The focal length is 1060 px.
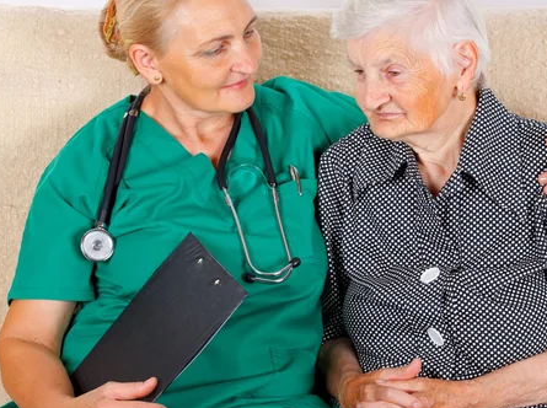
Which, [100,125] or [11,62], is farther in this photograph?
[11,62]

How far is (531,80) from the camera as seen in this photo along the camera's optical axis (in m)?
2.21

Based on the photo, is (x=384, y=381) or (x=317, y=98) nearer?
(x=384, y=381)

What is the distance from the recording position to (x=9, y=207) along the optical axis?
8.09ft

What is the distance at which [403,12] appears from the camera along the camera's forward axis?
177 centimetres

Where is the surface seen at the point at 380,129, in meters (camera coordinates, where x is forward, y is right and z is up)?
(1.82, 0.18, 0.13)

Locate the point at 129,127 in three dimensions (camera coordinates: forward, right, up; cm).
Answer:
(202, -27, 15)

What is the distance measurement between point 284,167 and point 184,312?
410mm

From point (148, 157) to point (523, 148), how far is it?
2.28 feet

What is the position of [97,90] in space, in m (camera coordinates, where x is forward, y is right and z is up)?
(2.43, -0.40, 0.26)

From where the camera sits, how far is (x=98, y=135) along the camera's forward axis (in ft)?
6.69

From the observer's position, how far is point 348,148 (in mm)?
1987

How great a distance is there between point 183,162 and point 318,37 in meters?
0.51

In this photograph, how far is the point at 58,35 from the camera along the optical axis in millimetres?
2424

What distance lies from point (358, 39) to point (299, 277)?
1.49ft

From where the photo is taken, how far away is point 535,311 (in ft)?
5.95

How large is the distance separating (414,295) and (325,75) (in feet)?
2.21

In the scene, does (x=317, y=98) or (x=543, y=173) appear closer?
(x=543, y=173)

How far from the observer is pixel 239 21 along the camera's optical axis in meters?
1.95

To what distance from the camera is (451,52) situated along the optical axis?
178cm

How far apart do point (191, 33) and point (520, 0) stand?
83 cm
